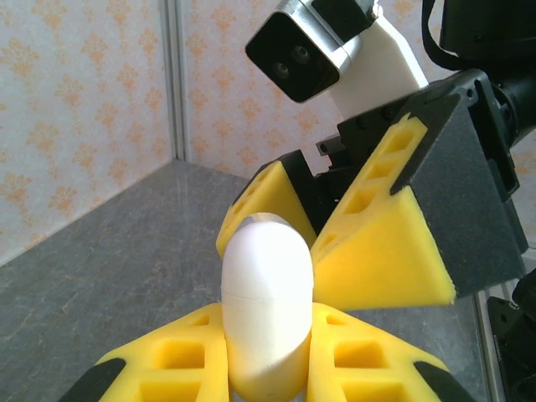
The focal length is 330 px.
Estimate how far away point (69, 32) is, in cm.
55.0
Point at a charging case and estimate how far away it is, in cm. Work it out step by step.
Pixel: (268, 293)
Edges: (222, 307), (311, 307)
Size in pixels = 311 - 222 = 89 px
Actual size ≈ 1.9 cm
Distance = focal length * actual size / size in pixels = 330 * 1.9 / 89 = 7.0 cm
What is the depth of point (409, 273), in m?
0.086
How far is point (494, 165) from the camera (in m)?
0.110
